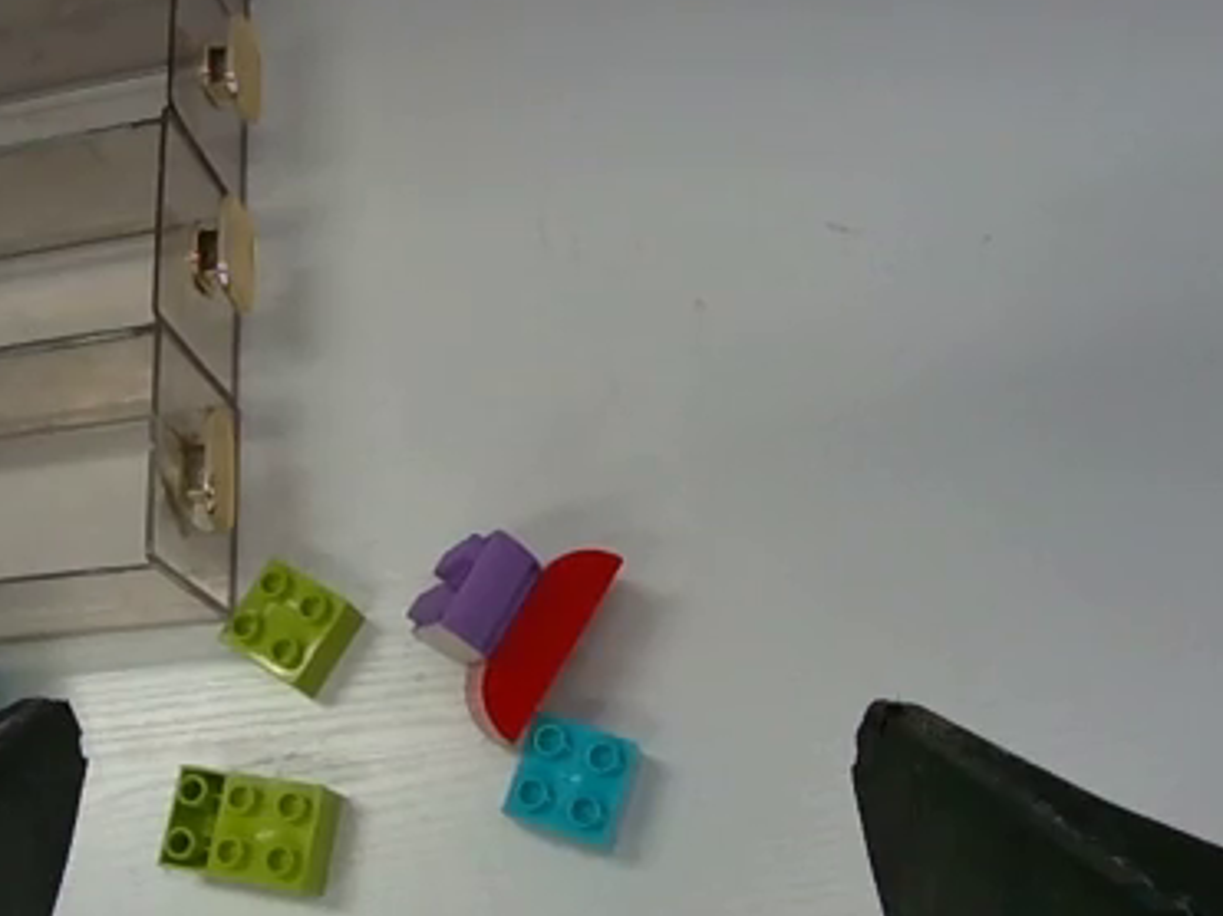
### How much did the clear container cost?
The photo can't tell us that.

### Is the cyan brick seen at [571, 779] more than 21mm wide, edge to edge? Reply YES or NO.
YES

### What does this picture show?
Several colourful toy building bricks lie on a white surface beside a clear container with drawers, with dark gripper fingers at the lower edges.

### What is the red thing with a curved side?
It is a rounded toy building block.

